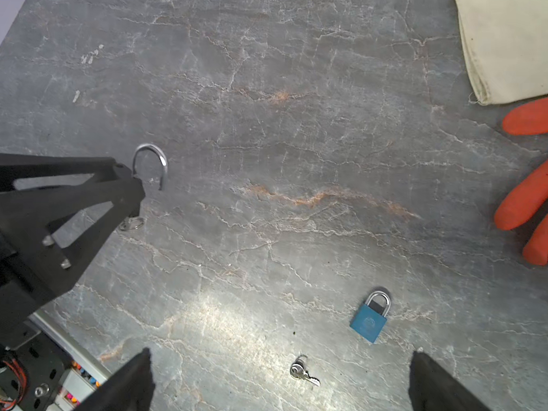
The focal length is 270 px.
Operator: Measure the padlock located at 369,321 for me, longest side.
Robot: 4.3 cm
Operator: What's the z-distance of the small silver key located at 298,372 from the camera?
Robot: 25.6 cm
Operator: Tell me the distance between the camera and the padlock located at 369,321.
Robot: 24.2 cm
